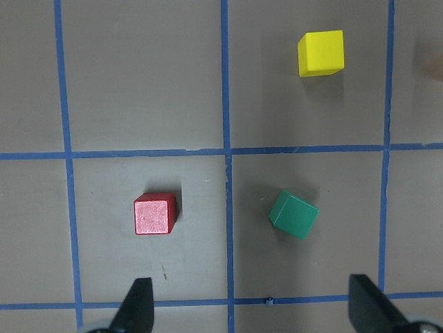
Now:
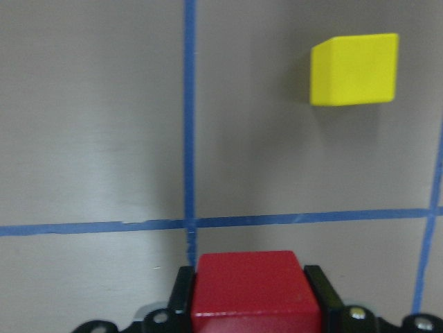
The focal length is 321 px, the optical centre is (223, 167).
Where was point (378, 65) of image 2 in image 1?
[334, 47]
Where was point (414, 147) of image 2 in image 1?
[370, 103]
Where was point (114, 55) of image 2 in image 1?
[184, 51]
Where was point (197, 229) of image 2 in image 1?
[232, 155]
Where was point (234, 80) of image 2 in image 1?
[253, 63]
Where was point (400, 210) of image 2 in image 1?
[364, 145]
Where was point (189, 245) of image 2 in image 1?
[227, 166]
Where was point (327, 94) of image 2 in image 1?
[306, 65]
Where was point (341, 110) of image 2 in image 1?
[320, 80]
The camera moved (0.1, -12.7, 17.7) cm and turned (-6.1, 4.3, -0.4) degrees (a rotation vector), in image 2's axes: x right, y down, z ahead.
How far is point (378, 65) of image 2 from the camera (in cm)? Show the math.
Match in image 1: (334, 47)
Lens distortion: small
Corrected for the turn = (334, 47) rotated by (6.1, -4.3, 0.4) degrees = (313, 10)
Parallax in x = 313 − 378 = -65 px
Pixels from centre = 313 − 223 = 90 px
Depth = (focal length × move right − pixels from centre × move ahead) / parallax = (321 × 0.1 − 90 × 17.7) / (-65) = (32.1 − 1593) / (-65) = -1560.9 / (-65) = 24.0 cm
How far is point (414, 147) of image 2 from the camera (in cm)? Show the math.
Match in image 1: (370, 103)
Lens distortion: small
Corrected for the turn = (370, 103) rotated by (6.1, -4.3, 0.4) degrees = (346, 70)
Parallax in y = 70 − 147 = -77 px
Pixels from centre = 70 − 167 = -97 px
Depth = (focal length × move down − pixels from centre × move ahead) / parallax = (321 × (-12.7) − (-97) × 17.7) / (-77) = (-4076.7 − (-1716.9)) / (-77) = -2359.8 / (-77) = 30.6 cm
